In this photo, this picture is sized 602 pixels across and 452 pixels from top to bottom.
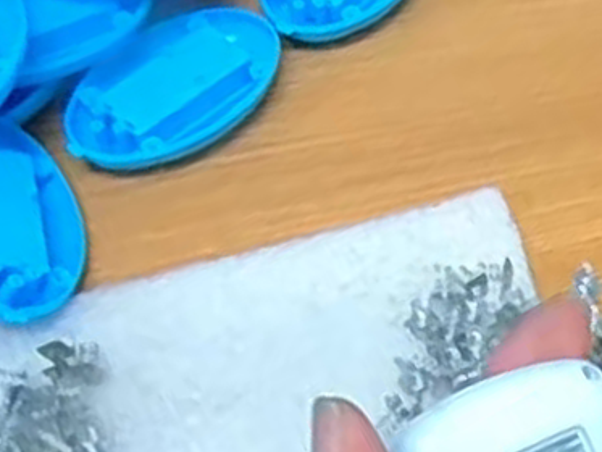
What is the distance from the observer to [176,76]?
16.36 inches

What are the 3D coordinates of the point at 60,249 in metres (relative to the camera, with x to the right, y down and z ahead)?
(-0.076, 0.008, 0.377)

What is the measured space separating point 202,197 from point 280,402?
0.092 m

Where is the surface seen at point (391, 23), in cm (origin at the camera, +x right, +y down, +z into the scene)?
(3.7, -8.1, 45.1)

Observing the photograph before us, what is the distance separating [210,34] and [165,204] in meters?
0.072

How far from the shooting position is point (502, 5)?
453mm

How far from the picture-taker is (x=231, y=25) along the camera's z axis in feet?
1.416

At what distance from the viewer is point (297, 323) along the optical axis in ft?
1.162

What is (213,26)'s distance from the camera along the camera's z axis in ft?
1.416

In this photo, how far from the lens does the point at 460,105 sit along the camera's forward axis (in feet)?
1.377

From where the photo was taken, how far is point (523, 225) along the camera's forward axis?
1.239 feet

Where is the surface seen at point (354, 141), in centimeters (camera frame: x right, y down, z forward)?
(2.0, -3.1, 41.3)

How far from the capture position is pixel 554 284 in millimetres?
361

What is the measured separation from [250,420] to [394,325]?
5.4 centimetres

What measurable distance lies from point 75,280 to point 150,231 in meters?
0.032

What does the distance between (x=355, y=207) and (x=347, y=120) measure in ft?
0.149

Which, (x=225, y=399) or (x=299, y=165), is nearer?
(x=225, y=399)

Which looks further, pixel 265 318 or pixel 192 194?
pixel 192 194

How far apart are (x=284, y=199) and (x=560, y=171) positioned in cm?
9.9

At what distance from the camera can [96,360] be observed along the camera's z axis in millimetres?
348

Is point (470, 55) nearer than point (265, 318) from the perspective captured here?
No
